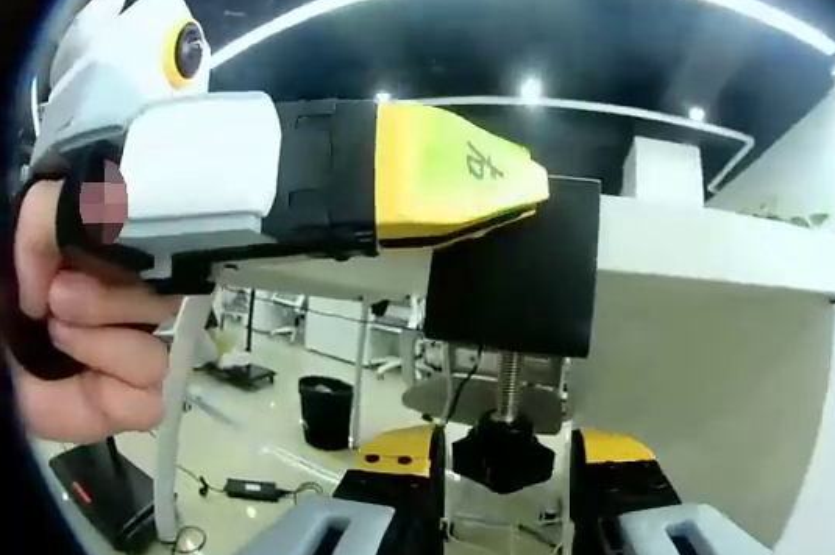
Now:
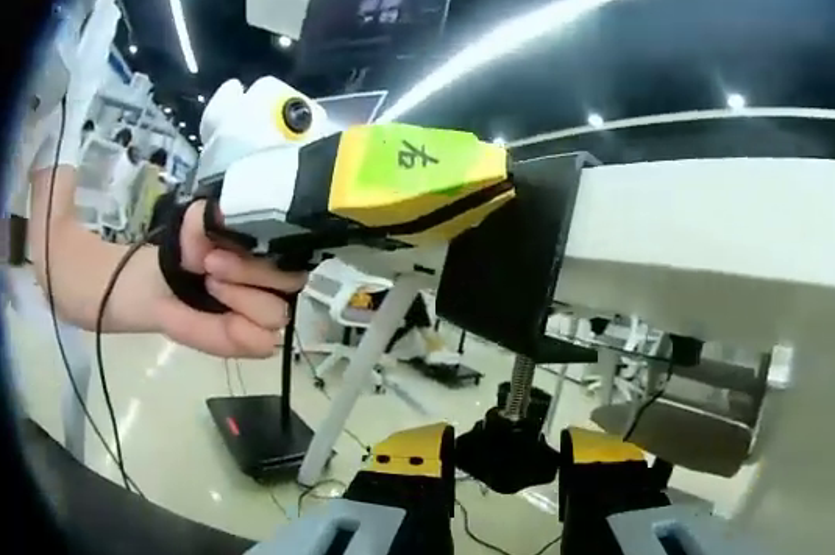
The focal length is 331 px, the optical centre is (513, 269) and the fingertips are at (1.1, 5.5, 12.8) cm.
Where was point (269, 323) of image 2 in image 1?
[146, 378]
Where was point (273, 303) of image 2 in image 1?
[148, 346]
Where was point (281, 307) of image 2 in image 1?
[160, 352]
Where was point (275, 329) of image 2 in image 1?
[154, 385]
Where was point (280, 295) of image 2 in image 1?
[151, 332]
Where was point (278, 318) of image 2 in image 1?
[157, 369]
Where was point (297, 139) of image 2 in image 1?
[184, 88]
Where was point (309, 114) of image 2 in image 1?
[200, 50]
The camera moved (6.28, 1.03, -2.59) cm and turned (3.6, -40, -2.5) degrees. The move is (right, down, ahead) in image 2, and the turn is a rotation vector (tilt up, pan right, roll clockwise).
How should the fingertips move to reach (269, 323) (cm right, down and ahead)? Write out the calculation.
Match in image 1: (146, 378)
Lens distortion: too large to triangulate
Depth by eye ≈ 13.4 cm
Right of the camera ≈ -12.5 cm
Down from the camera ≈ 2.8 cm
From the fingertips = (right, down, depth) - fingertips = (-12.5, 2.8, 13.4) - (1.1, 5.5, 12.8) = (-13.6, -2.7, 0.6) cm
Is that point where the fingertips would close? no
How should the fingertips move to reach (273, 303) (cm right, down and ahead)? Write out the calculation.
Match in image 1: (148, 346)
Lens distortion: too large to triangulate
Depth by eye ≈ 13.6 cm
Right of the camera ≈ -12.3 cm
Down from the camera ≈ 1.7 cm
From the fingertips = (right, down, depth) - fingertips = (-12.3, 1.7, 13.6) - (1.1, 5.5, 12.8) = (-13.4, -3.8, 0.8) cm
Is that point where the fingertips would close? no
